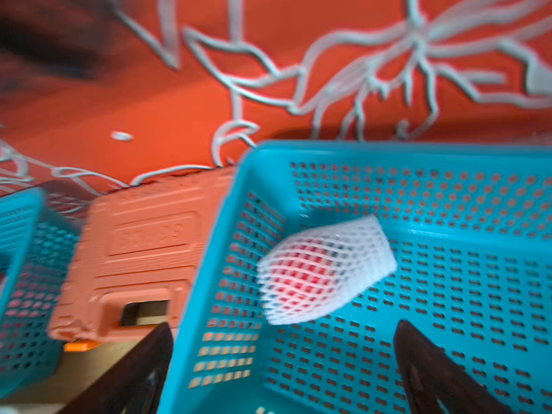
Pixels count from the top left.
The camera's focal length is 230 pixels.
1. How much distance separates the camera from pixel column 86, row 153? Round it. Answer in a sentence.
It's 32 cm away.
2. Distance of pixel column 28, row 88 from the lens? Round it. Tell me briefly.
Roughly 23 cm from the viewpoint.
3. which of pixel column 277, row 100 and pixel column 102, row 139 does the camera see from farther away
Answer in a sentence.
Pixel column 102, row 139 is further.
